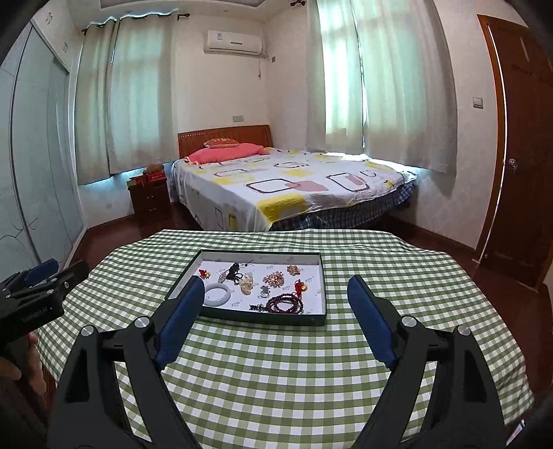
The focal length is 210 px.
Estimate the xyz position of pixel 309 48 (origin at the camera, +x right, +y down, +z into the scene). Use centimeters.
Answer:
(36.8, -196.0, 177.5)

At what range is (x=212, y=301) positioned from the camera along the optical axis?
417 millimetres

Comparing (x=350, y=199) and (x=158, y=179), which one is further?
(x=158, y=179)

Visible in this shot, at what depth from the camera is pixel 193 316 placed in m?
0.091

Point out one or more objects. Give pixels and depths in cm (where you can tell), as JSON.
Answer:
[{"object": "white bangle", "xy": [212, 302]}, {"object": "shallow dark-rimmed tray", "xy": [255, 317], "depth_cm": 36.5}, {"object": "dark red bead string", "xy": [286, 304]}]

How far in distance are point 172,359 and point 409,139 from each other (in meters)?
1.821

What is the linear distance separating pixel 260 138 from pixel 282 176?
1980mm

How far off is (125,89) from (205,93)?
1.091m

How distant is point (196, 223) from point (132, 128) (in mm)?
1415

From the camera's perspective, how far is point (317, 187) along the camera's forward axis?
1022 millimetres

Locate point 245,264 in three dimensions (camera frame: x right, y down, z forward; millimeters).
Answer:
(-82, 110, 555)

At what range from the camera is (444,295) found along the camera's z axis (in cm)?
36.9

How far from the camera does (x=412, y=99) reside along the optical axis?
47.49 inches

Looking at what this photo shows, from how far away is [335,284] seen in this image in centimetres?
46.8

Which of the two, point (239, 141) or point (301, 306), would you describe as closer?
point (301, 306)

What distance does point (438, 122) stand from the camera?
1.101 metres

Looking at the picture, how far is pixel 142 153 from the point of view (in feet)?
6.760

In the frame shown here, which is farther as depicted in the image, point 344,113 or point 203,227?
point 344,113
